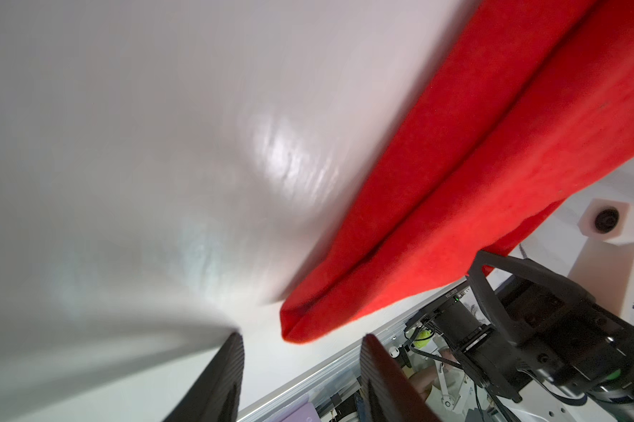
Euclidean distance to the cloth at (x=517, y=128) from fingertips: 9.5 centimetres
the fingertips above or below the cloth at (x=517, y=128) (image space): below
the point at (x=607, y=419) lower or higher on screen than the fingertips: lower
